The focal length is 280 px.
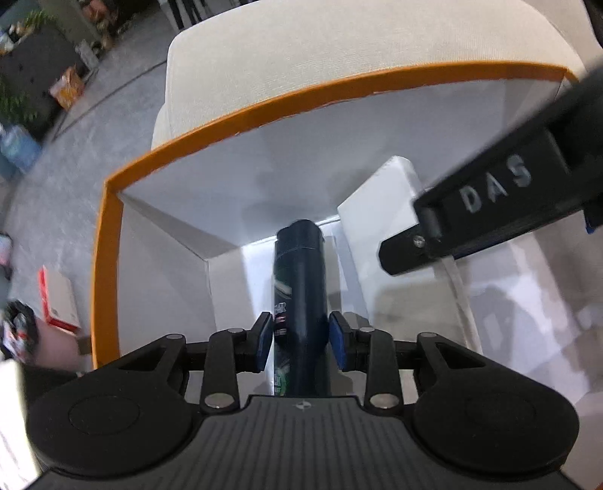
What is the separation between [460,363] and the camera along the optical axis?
7.3cm

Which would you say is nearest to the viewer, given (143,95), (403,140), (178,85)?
(403,140)

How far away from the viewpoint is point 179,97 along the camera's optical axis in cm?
23.0

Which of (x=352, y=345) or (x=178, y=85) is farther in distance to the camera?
(x=178, y=85)

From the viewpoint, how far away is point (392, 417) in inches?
2.15

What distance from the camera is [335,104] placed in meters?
0.113

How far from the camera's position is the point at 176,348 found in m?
0.080

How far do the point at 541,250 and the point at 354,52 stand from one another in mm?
229

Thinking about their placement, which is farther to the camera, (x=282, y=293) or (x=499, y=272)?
(x=499, y=272)

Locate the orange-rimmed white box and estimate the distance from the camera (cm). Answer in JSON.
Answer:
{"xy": [109, 241], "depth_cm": 11.5}

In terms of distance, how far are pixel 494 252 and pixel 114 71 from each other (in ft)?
8.551

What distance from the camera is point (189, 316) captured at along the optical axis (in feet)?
0.546

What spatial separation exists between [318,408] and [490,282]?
0.169 meters

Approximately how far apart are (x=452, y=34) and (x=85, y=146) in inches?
65.36

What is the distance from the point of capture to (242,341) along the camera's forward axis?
3.93 inches

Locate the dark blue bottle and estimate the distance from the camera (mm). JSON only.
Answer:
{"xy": [301, 286], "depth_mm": 140}

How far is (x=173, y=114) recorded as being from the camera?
0.749ft

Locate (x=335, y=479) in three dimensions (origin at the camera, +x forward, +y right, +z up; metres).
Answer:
(0.041, 0.007, -0.044)

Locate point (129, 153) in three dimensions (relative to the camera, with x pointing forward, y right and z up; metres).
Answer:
(0.954, -0.712, 0.409)
